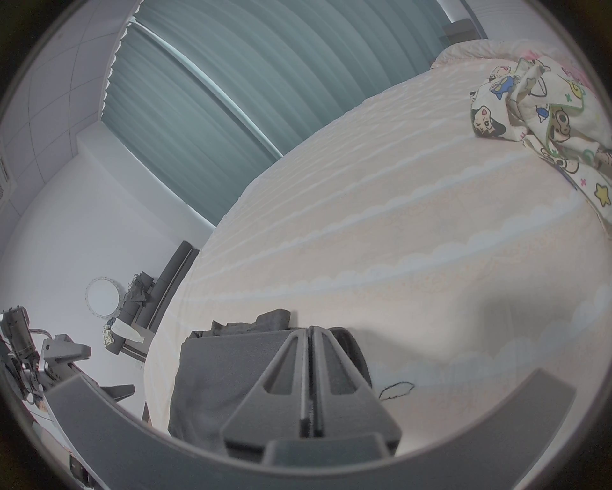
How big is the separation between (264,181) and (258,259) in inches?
26.93

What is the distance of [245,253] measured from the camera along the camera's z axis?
351 millimetres

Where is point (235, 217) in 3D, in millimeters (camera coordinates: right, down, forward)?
(-335, -132, 742)

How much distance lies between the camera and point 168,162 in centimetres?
152.6

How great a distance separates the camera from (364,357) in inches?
3.75

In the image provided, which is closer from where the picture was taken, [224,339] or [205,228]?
[224,339]

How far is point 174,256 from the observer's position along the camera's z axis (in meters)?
1.78

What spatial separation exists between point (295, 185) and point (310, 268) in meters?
0.30

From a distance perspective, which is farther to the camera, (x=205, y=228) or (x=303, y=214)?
(x=205, y=228)

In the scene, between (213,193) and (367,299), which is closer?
(367,299)

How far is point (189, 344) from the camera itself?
184 millimetres

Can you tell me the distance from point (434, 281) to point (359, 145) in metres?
0.34

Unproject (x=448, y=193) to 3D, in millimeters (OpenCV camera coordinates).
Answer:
(134, -48, 122)

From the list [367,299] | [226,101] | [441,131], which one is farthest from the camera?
[226,101]

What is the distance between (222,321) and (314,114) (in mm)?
1422

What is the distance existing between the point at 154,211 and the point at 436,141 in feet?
8.91

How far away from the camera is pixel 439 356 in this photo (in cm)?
6.7

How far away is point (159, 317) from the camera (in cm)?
138.4

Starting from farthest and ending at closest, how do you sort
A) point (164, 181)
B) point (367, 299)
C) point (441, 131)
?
point (164, 181) → point (441, 131) → point (367, 299)

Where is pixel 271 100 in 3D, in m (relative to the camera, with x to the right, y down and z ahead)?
(-0.264, -1.129, 1.017)

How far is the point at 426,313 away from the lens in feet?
0.29

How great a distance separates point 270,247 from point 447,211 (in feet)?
0.84

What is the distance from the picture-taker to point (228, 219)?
2.796 feet
